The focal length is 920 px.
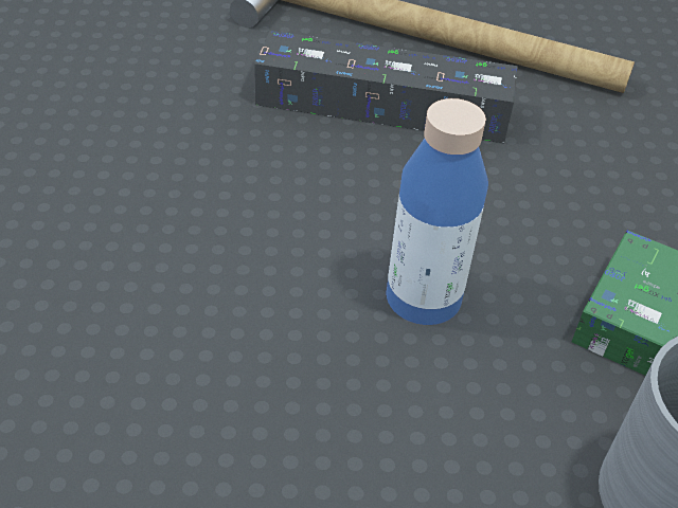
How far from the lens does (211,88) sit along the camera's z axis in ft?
2.340

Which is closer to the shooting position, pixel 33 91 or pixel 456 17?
pixel 33 91

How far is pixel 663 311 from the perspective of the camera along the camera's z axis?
1.763ft

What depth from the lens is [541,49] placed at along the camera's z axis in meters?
0.731

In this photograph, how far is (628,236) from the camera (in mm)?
579

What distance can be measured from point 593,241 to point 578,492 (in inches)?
7.53

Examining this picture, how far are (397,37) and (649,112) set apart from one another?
8.32 inches

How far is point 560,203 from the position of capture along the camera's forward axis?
25.25 inches

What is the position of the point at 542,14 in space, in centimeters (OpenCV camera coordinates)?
(17.8, -21.0, 80.9)

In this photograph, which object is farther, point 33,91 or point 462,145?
point 33,91

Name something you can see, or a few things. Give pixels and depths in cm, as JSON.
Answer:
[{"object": "bottle", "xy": [439, 215], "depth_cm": 49.4}, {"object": "box", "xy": [653, 302], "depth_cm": 54.2}]

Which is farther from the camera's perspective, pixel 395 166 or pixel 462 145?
pixel 395 166

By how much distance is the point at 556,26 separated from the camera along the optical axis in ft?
2.612

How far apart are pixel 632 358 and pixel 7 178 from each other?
1.398 ft

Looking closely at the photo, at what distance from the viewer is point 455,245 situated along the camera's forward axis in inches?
20.13

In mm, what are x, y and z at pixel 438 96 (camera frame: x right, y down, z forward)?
(71, -113, 664)

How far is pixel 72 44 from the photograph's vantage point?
74.5 cm

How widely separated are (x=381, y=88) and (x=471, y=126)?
0.209 m
